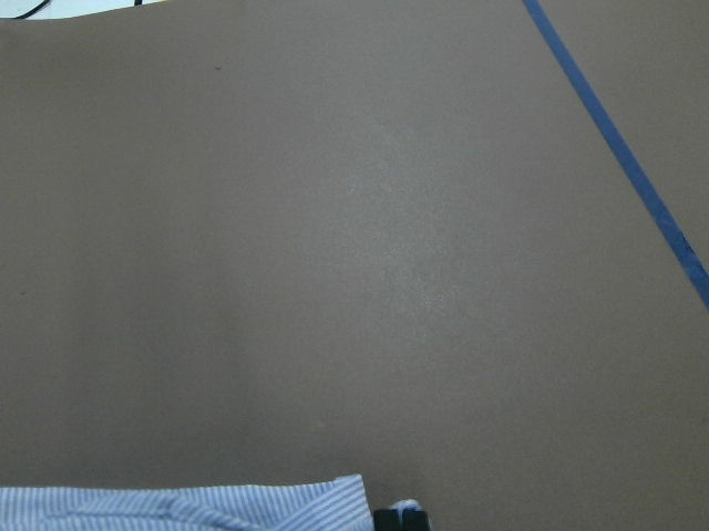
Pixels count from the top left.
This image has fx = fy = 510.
Tell me the distance from the viewpoint to the surface at (26, 32).
Answer: 351 mm
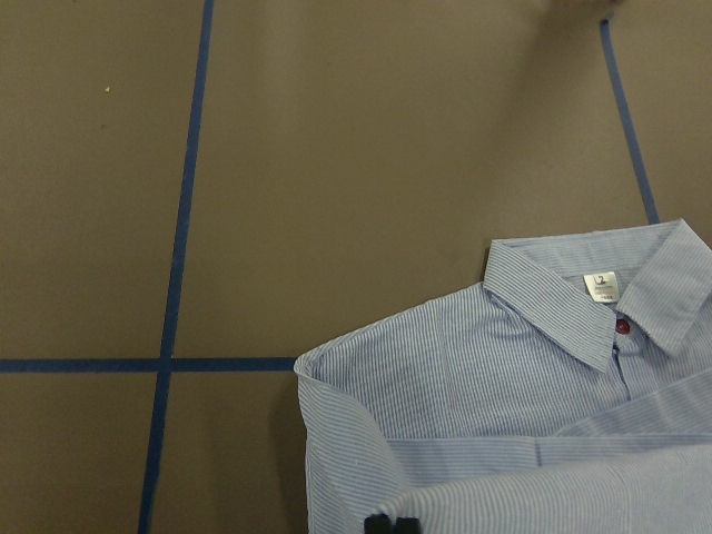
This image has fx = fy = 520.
Tell me the distance from the viewpoint to the surface at (416, 286).
Answer: 411 mm
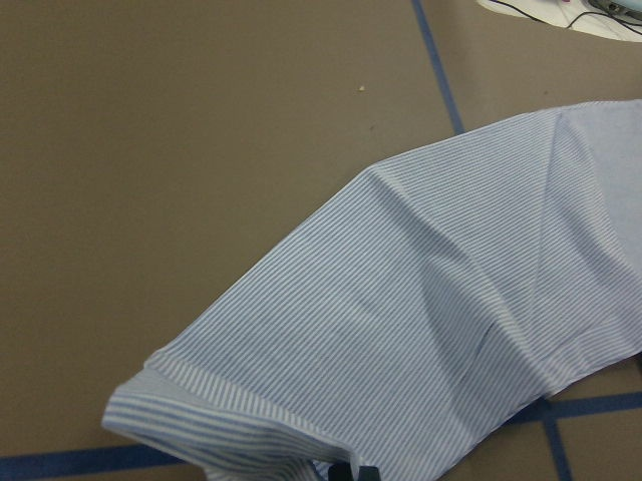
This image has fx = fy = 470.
Tell me the distance from the viewpoint to the surface at (492, 232).
Answer: 339 mm
